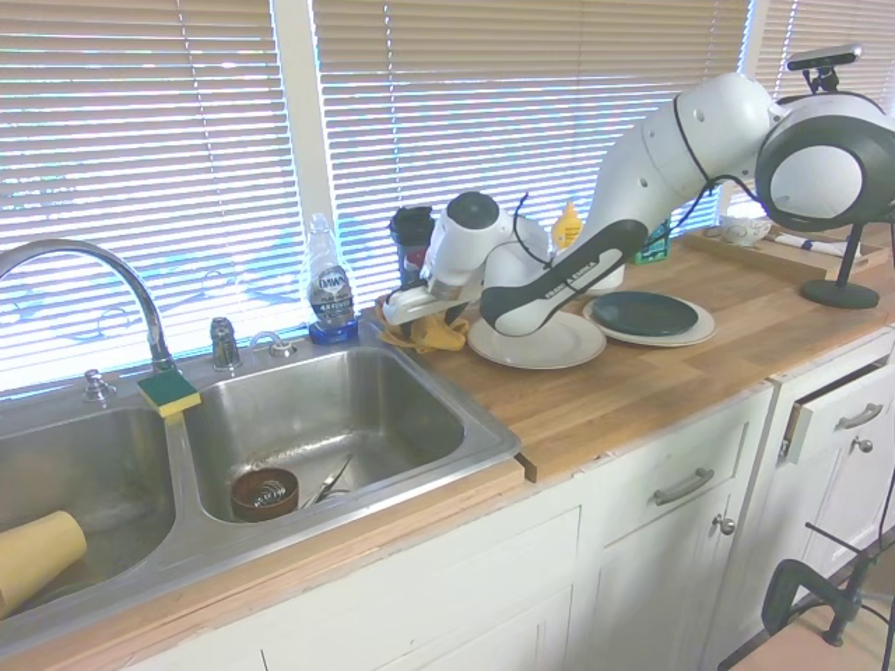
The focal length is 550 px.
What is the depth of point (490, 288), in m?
0.775
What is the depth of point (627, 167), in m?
0.635
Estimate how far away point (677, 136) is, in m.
0.596
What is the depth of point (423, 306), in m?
0.918
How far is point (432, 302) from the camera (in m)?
0.921
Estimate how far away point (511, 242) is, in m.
0.790
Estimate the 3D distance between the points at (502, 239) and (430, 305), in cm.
19.7
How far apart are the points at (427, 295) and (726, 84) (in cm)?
49.1
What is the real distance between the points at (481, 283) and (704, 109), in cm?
41.1
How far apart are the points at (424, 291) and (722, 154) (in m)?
0.460
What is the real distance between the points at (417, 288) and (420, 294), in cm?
1.0
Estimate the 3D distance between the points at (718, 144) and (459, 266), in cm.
35.8
